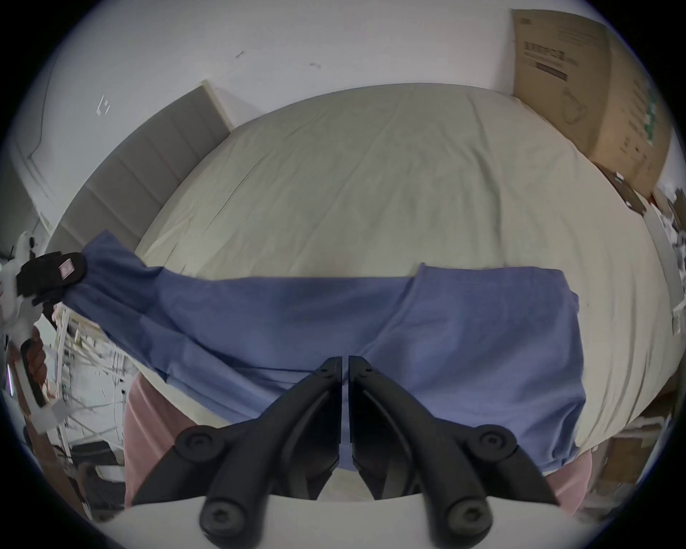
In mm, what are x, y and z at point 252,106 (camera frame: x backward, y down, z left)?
(-784, -904, 485)

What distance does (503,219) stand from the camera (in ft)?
0.63

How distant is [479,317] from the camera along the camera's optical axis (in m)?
0.15

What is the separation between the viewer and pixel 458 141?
0.29 m

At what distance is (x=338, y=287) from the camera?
8.08 inches

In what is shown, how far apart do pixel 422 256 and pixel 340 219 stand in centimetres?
11.2

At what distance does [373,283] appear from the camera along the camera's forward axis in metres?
0.20

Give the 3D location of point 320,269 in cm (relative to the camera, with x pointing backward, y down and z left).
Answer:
(-22.3, -0.5, 2.5)

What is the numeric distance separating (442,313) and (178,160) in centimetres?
107.0

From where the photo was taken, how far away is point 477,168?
0.24m

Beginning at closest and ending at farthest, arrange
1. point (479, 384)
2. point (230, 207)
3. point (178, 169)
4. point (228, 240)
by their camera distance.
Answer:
point (479, 384), point (228, 240), point (230, 207), point (178, 169)

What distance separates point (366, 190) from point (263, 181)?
0.23 metres

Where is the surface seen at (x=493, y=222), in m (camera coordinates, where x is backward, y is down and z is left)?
(-0.195, -0.062, -0.178)

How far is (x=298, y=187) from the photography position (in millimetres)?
314

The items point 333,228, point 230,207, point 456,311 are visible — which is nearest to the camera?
point 456,311

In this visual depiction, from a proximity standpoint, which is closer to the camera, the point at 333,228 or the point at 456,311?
the point at 456,311

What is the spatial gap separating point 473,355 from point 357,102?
73.3 cm

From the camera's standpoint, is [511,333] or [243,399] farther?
[243,399]

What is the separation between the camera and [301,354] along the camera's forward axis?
176 mm

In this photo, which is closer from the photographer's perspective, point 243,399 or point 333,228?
point 243,399

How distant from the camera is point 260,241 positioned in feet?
0.90

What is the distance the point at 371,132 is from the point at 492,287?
37.8 centimetres

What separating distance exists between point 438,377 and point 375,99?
0.75 metres
